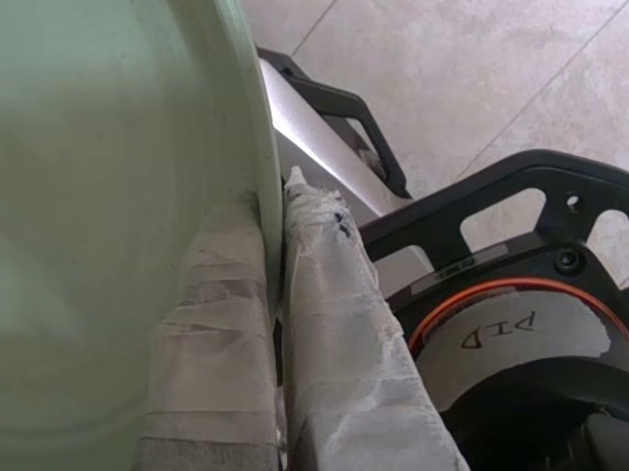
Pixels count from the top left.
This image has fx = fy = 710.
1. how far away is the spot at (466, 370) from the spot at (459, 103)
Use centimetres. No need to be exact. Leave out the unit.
95
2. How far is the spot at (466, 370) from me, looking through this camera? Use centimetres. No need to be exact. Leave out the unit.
25
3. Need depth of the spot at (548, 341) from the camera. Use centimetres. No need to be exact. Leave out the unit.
25
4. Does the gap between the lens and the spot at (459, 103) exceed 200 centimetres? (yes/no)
no
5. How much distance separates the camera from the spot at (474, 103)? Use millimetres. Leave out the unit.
1150
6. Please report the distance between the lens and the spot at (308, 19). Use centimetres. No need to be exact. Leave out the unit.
110
